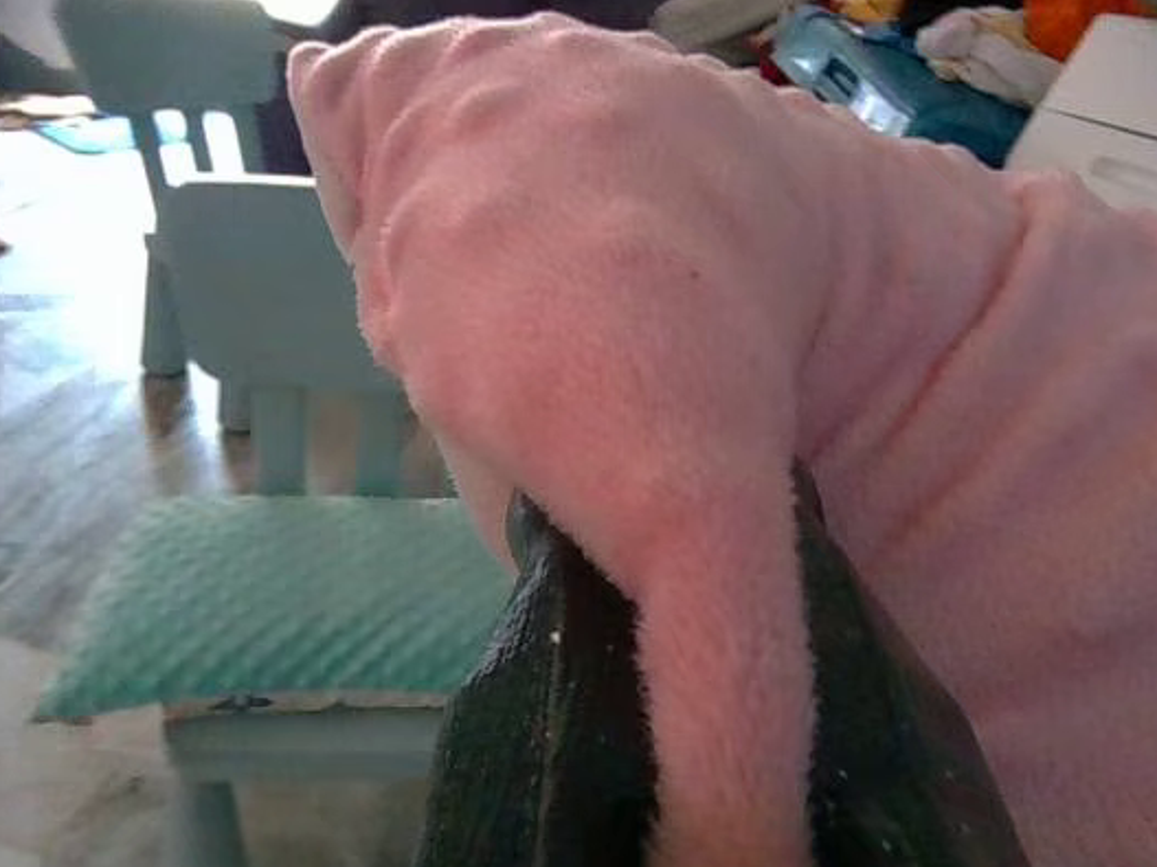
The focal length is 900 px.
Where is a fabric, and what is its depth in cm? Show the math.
Position in the image: (980, 49)
Edges: (975, 87), (1004, 9)
Size in the image = sqrt((1004 - 975)^2 + (87 - 9)^2) = 83 px
Physical size: about 10.4 cm
Depth = focal length * physical size / size in the image = 900 * 10.4 / 83 = 112.8 cm
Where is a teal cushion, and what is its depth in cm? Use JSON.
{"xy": [233, 598], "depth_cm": 69.8}
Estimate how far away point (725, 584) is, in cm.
5.9
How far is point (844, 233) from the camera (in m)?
0.109
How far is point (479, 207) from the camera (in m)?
0.083
